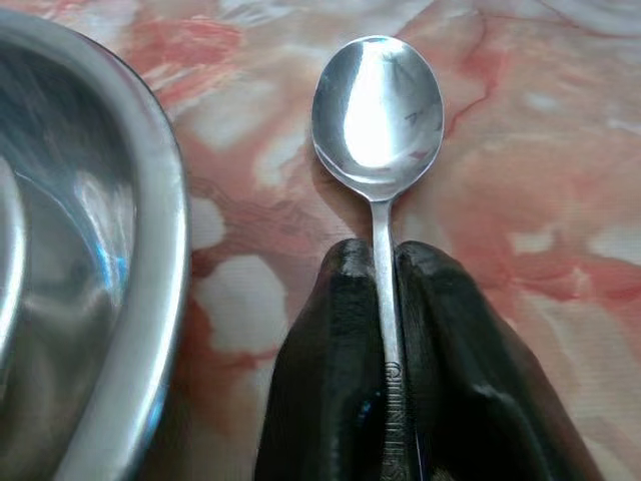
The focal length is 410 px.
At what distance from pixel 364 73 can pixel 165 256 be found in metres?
0.097

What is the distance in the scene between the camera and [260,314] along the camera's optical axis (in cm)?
10.0

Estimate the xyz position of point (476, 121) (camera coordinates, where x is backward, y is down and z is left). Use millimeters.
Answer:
(-133, -37, -53)

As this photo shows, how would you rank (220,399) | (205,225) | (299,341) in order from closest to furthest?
(299,341) < (220,399) < (205,225)

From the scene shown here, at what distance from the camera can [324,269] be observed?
8.2 cm

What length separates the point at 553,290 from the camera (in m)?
0.102

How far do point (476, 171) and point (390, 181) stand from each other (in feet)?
0.089

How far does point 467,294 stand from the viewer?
69mm

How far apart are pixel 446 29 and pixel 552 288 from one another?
0.378 ft

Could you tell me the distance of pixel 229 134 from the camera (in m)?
0.135

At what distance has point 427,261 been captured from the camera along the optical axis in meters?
0.078

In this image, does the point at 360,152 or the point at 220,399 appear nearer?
the point at 220,399

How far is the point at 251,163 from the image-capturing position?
0.127 metres

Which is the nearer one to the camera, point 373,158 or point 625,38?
point 373,158

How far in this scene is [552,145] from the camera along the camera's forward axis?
0.425ft

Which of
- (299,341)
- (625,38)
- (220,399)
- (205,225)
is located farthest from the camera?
(625,38)

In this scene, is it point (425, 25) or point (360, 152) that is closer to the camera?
point (360, 152)

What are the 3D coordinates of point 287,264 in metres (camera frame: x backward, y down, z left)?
(-0.108, 0.008, 0.008)

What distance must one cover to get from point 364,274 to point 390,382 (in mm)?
21

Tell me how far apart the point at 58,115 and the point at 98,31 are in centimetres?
9.1

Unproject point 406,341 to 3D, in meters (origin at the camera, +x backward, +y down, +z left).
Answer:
(-0.077, 0.021, -0.017)

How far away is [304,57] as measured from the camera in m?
0.156

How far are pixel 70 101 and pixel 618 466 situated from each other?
0.480ft
